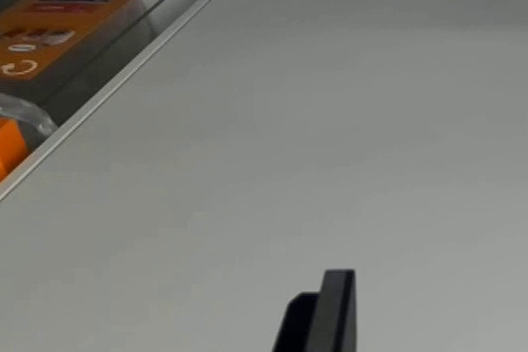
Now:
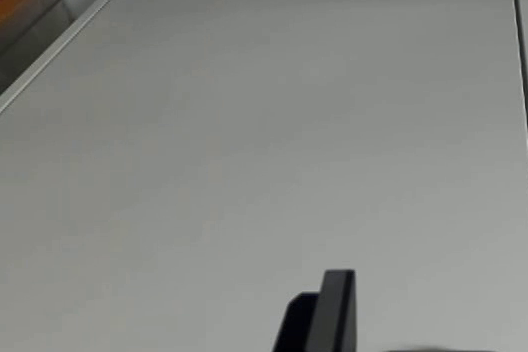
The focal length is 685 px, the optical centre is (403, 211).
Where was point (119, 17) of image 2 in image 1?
[200, 34]
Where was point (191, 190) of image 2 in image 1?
[260, 207]
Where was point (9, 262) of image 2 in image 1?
[82, 266]
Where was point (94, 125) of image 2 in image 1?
[170, 137]
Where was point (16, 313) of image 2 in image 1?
[85, 317]
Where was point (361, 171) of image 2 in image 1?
[429, 198]
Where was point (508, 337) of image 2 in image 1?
out of view
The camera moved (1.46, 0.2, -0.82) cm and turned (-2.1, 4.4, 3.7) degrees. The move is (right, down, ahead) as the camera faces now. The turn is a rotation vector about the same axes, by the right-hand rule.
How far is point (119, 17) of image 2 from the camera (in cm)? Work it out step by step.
Match in image 1: (200, 34)
Lens distortion: small
Corrected for the turn = (200, 34) rotated by (2.1, -4.4, -3.7) degrees = (127, 18)
Shift in x = 127 - 119 = 8 px, too small to triangulate
Estimated depth ≈ 100.6 cm
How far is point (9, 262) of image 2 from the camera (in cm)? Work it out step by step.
Match in image 1: (82, 266)
Lens distortion: small
Corrected for the turn = (82, 266) rotated by (2.1, -4.4, -3.7) degrees = (20, 266)
Shift in x = 20 - 9 = 11 px
Pixels from centre = 20 - 403 = -383 px
Depth = (focal length × move right - pixels from centre × move ahead) / shift = (685 × 1.46 - (-383) × (-0.82)) / 11 = (1000.1 - 314.06) / 11 = 686.04 / 11 = 62.4 cm
